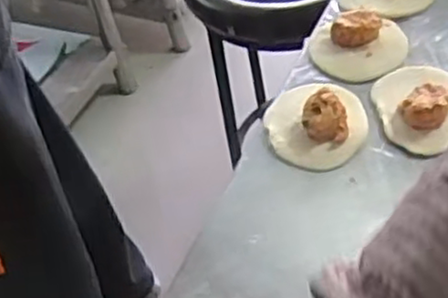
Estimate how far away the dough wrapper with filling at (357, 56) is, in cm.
69.1
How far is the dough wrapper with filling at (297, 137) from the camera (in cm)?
62.7
